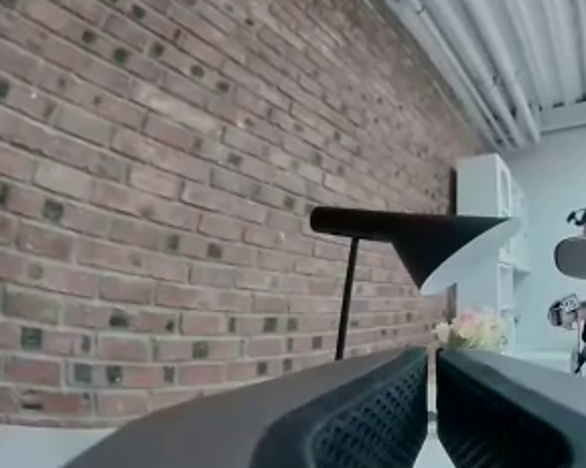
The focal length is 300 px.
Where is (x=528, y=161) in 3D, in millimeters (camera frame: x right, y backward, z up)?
(2136, -2209, 676)

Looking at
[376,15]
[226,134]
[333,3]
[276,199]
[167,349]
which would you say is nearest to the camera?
[167,349]

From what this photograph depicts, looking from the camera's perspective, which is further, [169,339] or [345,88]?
[345,88]

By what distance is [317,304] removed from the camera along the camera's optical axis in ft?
3.27

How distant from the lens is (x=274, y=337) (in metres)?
0.90

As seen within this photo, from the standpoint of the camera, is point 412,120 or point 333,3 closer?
point 333,3

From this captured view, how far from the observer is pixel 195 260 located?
776 mm

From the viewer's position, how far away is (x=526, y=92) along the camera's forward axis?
197.7 centimetres

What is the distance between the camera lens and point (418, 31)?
4.768 feet

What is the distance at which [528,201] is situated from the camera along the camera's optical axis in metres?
2.15

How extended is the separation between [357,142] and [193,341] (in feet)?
2.84

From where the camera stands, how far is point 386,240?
399mm

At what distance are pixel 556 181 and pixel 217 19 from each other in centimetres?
278.7

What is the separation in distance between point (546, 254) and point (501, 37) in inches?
72.98

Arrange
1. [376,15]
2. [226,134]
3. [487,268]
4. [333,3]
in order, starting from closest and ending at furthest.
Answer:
[226,134] → [333,3] → [376,15] → [487,268]

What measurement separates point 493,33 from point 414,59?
0.50 m

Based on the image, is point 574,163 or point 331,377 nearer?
point 331,377

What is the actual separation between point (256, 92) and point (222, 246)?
440 millimetres

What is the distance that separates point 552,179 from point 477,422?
9.752 ft

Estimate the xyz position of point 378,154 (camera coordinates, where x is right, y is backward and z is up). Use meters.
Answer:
(0.341, -1.230, 0.333)

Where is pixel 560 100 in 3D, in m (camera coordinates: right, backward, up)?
(2.379, -1.911, 1.267)

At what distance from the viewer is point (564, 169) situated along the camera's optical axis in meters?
1.93

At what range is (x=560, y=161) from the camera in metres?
1.97
